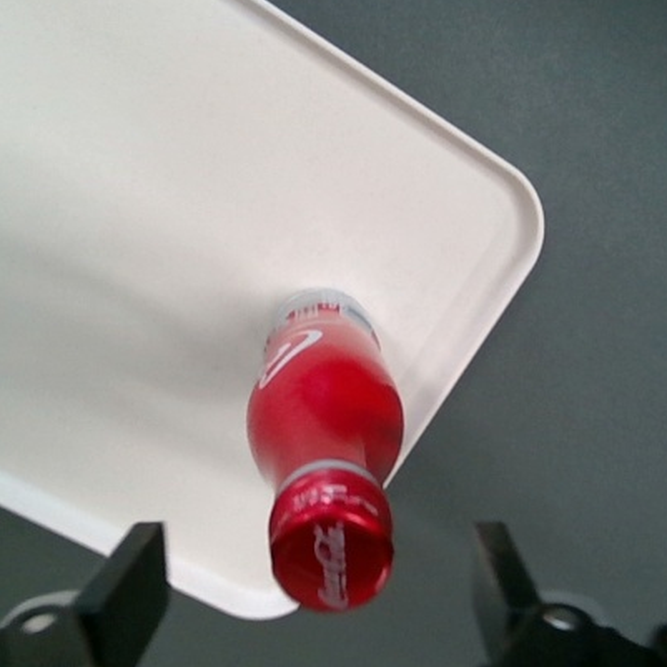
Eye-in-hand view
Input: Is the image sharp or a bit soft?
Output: It is a bit soft, with slightly blurred fine detail.
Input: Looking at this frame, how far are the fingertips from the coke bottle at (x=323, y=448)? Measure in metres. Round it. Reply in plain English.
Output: Distance from the fingertips to the coke bottle at (x=323, y=448): 0.03 m.
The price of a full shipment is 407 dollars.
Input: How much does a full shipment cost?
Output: 407 dollars
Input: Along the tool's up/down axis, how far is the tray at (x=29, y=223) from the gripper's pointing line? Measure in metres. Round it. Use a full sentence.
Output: The tool-frame vertical offset from the gripper line to the tray at (x=29, y=223) comes out to 0.08 m up.
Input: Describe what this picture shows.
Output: A red Coca-Cola bottle stands near the corner of a white tray on a dark grey surface, with two black gripper fingers at the bottom edge of the view.
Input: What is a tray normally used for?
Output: It is used for holding or carrying items, such as food and drinks.
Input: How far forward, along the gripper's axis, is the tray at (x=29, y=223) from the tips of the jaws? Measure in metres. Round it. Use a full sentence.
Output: Projected onto the approach axis, the distance from the fingertips to the tray at (x=29, y=223) comes to 0.14 m.
